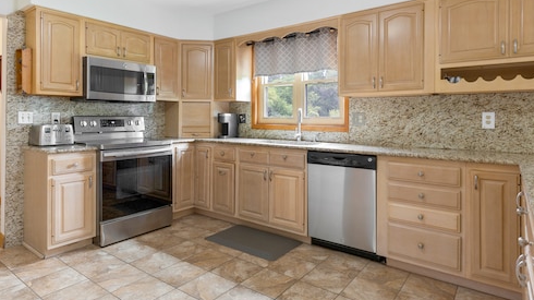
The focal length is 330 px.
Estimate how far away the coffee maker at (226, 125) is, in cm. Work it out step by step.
Opposite edges: (228, 112), (228, 137)
Actual span: about 30.8 cm
Span in the image = 137 - 112 = 25 px
Distance = focal length * actual span / span in the image = 330 * 30.8 / 25 = 406.6 cm
